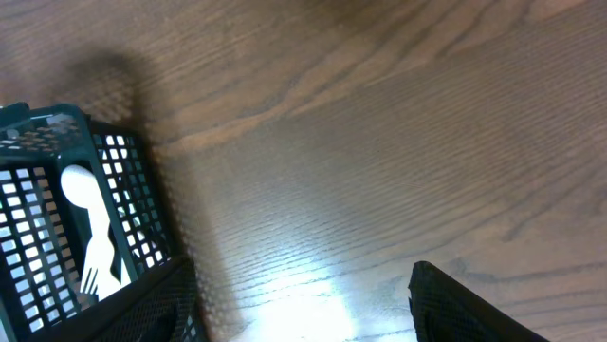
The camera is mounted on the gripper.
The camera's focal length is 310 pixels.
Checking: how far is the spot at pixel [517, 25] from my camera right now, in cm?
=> The spot at pixel [517, 25] sits about 26.4 cm away.
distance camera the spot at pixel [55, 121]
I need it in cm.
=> 24.0 cm from the camera.
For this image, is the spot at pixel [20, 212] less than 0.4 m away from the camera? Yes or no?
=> yes
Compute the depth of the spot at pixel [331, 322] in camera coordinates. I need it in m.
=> Somewhere near 0.310 m.
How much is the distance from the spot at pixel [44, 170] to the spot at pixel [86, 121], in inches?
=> The distance is about 5.1 in.
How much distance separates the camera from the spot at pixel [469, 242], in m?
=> Looks like 0.286 m.
